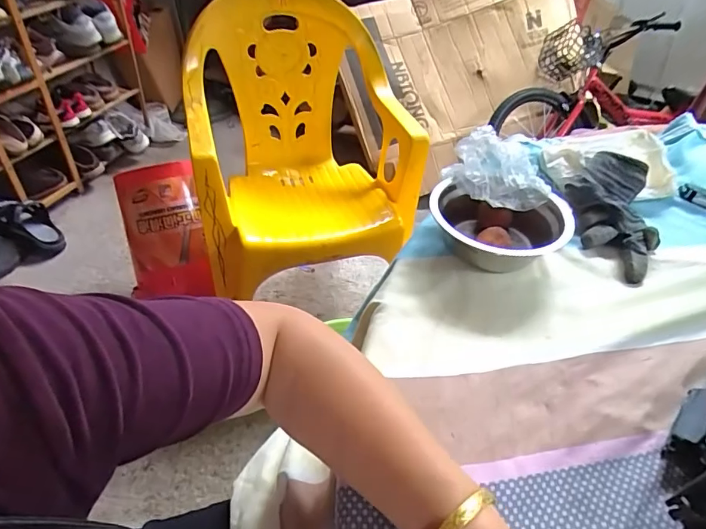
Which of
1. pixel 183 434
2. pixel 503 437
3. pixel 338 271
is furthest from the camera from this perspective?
pixel 338 271

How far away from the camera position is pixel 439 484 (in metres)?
0.250

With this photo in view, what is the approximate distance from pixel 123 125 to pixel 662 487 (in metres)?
2.379

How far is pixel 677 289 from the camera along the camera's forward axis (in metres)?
0.456

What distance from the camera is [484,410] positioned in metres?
0.347

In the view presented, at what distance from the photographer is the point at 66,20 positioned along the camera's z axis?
1830 mm

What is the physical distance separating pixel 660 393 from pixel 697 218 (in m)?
0.296

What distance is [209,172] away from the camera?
1.033 meters

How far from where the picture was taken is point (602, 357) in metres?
0.384

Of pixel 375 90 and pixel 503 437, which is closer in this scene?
pixel 503 437

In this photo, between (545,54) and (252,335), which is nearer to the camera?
(252,335)

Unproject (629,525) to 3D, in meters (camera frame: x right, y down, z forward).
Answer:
(0.177, 0.167, 0.298)

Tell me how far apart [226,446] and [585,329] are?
97.7 centimetres

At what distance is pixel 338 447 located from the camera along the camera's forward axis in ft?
0.966

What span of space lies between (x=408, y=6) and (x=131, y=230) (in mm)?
1749

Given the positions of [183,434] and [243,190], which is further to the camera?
[243,190]

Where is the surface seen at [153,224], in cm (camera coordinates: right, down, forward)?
(-53.4, -10.8, 124.5)

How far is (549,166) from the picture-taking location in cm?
58.0

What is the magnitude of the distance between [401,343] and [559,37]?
2026 millimetres

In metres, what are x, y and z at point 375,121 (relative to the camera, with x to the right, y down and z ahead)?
(0.098, -0.624, 2.029)

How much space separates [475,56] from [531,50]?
0.235 meters

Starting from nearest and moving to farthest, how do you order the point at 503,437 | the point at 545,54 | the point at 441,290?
the point at 503,437 < the point at 441,290 < the point at 545,54

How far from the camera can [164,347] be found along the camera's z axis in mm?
263
